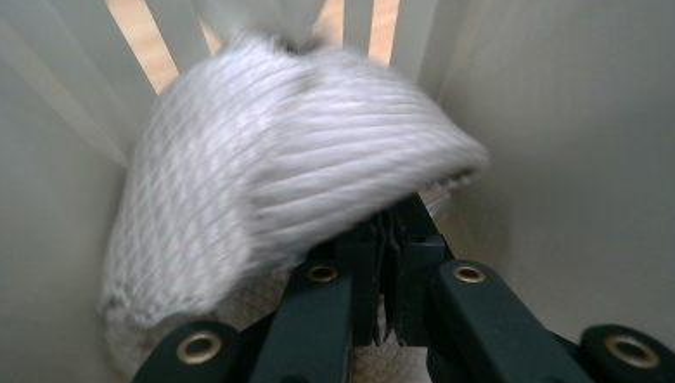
Prompt: Is the spot at pixel column 199, row 333 less than 3 centimetres from the camera? Yes or no?
Response: no

Prompt: Pick the farther one: the spot at pixel column 655, row 375 or the spot at pixel column 430, row 328.
Response: the spot at pixel column 430, row 328

Prompt: Say the depth of the spot at pixel column 487, row 286.
Response: 6.8 centimetres

Prompt: Report the depth value at the spot at pixel column 409, row 257.
Response: 7.8 centimetres

Prompt: How far is the spot at pixel column 622, row 371 from where the picture was taken?
Response: 5.2 centimetres

